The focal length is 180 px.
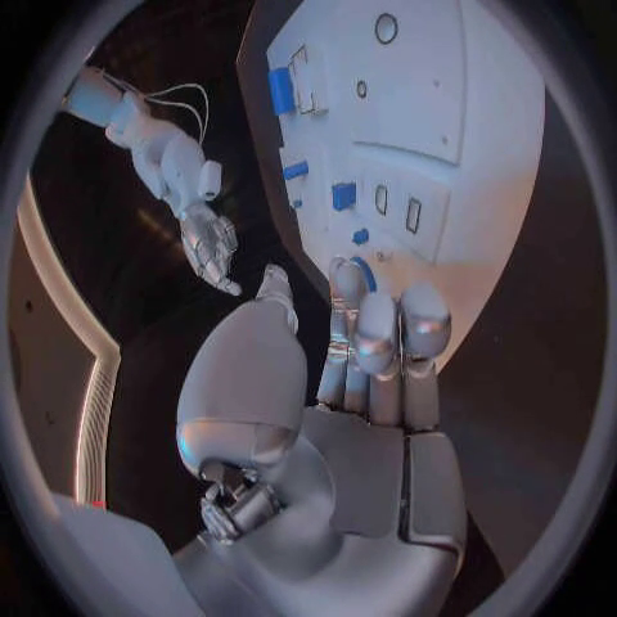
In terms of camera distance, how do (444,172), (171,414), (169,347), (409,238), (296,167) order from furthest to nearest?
(169,347), (171,414), (296,167), (409,238), (444,172)

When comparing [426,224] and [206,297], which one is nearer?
[426,224]

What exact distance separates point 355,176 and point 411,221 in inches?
3.00

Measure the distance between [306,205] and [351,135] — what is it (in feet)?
0.495

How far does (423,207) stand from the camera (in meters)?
0.115

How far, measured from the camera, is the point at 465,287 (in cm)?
10.8

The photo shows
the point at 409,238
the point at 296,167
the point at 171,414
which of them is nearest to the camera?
the point at 409,238

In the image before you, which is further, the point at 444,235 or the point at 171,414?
the point at 171,414

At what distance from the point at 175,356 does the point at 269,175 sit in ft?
3.291

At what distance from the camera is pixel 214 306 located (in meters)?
1.038

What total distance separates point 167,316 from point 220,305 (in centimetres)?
55.0

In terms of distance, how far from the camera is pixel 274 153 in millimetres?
329

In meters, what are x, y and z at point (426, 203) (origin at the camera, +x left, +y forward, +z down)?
(-0.090, 0.111, -0.067)

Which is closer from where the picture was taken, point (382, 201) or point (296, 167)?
point (382, 201)

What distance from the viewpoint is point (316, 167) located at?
0.215 metres

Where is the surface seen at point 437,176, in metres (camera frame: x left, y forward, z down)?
(-0.092, 0.095, -0.079)

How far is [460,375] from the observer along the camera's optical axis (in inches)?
5.56

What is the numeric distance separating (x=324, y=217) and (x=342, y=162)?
88mm

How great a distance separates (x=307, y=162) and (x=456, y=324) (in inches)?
9.95

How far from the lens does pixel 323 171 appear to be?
208mm

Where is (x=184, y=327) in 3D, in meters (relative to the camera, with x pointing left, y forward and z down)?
(0.858, 0.993, 0.092)

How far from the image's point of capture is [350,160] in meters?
0.161

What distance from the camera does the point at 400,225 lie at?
0.142 m
